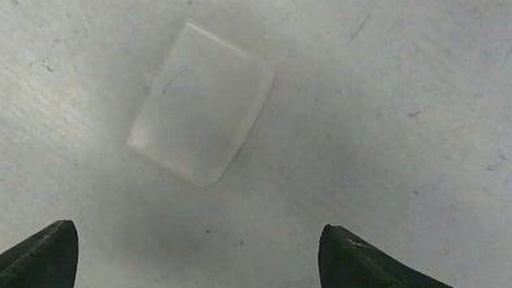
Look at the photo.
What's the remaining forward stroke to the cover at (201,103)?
2.0 in
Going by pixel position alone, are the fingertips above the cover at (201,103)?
no
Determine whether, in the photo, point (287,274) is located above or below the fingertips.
below
